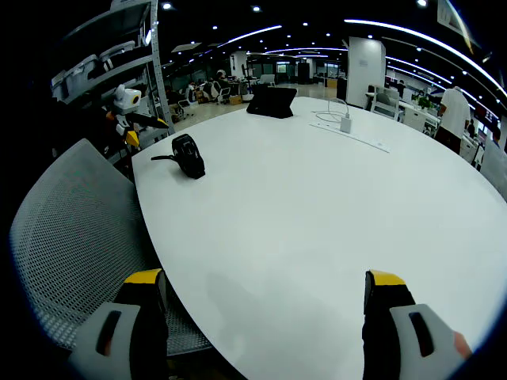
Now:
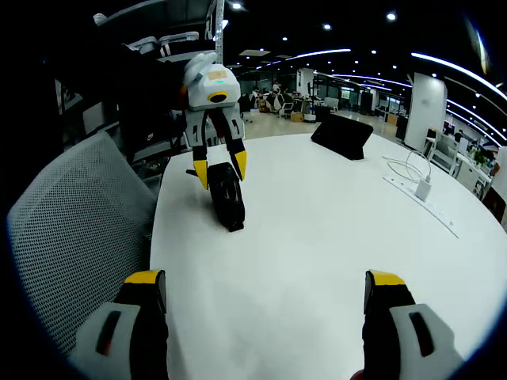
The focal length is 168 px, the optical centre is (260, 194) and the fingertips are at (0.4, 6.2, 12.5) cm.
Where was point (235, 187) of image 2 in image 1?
[194, 146]
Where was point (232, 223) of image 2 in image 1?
[196, 173]
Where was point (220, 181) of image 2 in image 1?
[183, 143]
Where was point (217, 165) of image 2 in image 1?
[179, 137]
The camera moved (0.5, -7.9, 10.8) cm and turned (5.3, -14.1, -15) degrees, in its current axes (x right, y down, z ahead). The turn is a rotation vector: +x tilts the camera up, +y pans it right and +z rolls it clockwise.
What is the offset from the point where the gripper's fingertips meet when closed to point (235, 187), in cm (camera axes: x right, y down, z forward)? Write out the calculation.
In image 1: (194, 146)
Lens distortion: too large to triangulate
Depth by eye ~ 24.7 cm
Right of the camera = (x - centre x) * depth / focal length = (235 - 260) * 24.7 / 168 = -3.7 cm
Down from the camera = (y - centre y) * depth / focal length = (187 - 194) * 24.7 / 168 = -1.0 cm
From the fingertips = (right, down, depth) - fingertips = (-3.7, -1.0, 24.7) - (0.4, 6.2, 12.5) = (-4.1, -7.2, 12.2) cm
Between the fingers? no
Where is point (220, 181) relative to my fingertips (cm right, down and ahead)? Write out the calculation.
In image 1: (183, 143)
Lens distortion: too large to triangulate
Depth by eye ~ 24.0 cm
Right of the camera = (x - centre x) * depth / focal length = (220 - 260) * 24.0 / 168 = -5.7 cm
Down from the camera = (y - centre y) * depth / focal length = (181 - 194) * 24.0 / 168 = -1.9 cm
From the fingertips = (right, down, depth) - fingertips = (-5.7, -1.9, 24.0) - (0.4, 6.2, 12.5) = (-6.1, -8.1, 11.5) cm
Between the fingers? no
